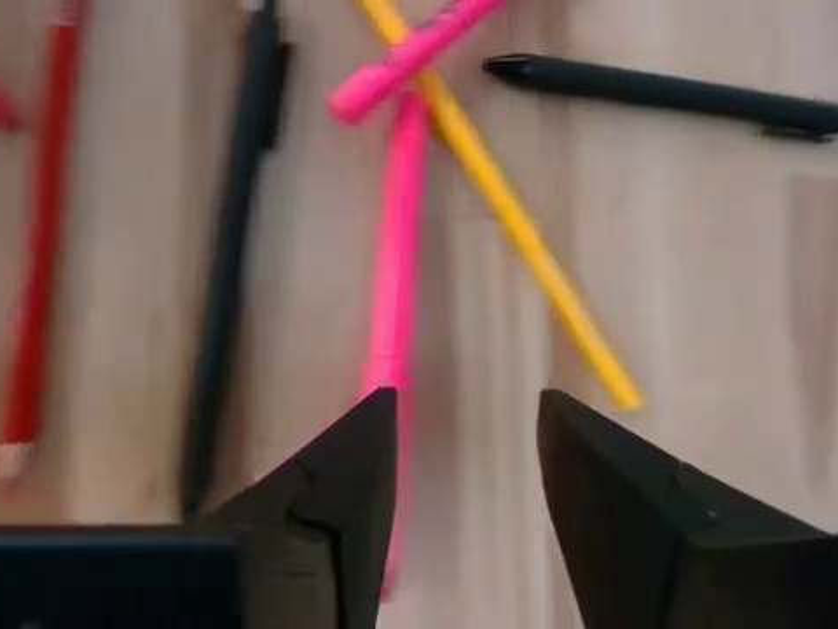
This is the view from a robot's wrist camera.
Q: Is the pink pen located at x=377, y=79 positioned to the left or right of the gripper in this frame?
A: I'm going with left.
Q: Is the black pen located at x=803, y=119 positioned to the left or right of the gripper in this frame?
A: I'm going with right.
Q: Is the red pencil located at x=25, y=395 positioned to the left or right of the gripper in this frame?
A: I'm going with left.
Q: What lateral correction lines the TCP up with the yellow pencil located at x=451, y=119?
A: Best guess: 3 millimetres to the left.
Q: Along the line the hand is pointing, how far ahead of the fingertips does the black pen located at x=803, y=119 lie?
A: 109 millimetres along the approach axis.
Q: In the robot's wrist image, does the tool tip move up or down to aim at the pink pen located at x=377, y=79?
A: Direction: up.
